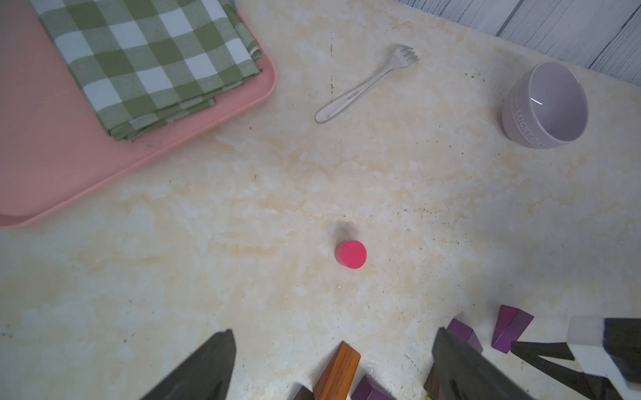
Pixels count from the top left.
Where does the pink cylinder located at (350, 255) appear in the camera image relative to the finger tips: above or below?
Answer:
Above
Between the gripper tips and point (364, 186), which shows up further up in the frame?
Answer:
Point (364, 186)
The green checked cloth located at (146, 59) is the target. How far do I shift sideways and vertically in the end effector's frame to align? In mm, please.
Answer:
Left: 189 mm, up: 116 mm
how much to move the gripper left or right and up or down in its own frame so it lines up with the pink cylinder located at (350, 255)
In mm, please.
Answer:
Right: 25 mm, down: 64 mm
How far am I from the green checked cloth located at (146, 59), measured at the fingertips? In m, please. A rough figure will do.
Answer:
About 0.31 m
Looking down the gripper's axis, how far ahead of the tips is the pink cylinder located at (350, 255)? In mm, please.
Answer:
About 138 mm
